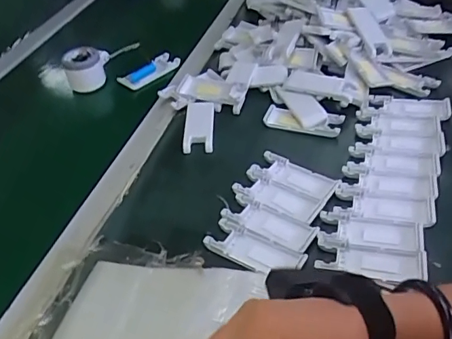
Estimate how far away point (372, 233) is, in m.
0.502
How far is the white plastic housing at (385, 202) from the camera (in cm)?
53.3
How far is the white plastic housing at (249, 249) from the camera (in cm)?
50.5
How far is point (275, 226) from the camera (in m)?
0.530
